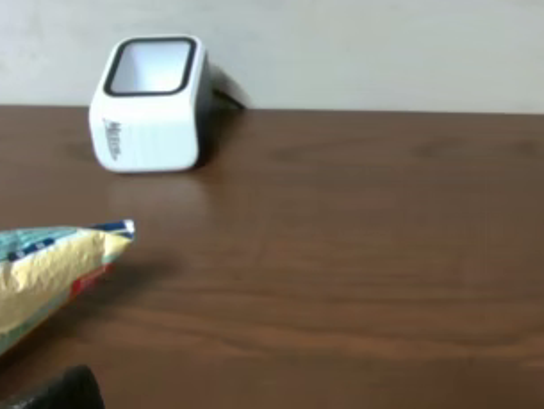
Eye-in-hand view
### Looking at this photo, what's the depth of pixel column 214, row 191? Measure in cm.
48.8 centimetres.

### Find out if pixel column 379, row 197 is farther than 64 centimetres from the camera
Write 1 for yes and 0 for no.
0

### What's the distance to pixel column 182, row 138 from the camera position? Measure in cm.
50.2 centimetres.

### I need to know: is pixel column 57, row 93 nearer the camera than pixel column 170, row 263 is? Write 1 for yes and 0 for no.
0

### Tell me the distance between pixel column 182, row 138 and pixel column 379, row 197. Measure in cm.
17.1 centimetres.

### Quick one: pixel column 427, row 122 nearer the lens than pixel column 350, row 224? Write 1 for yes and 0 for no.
0

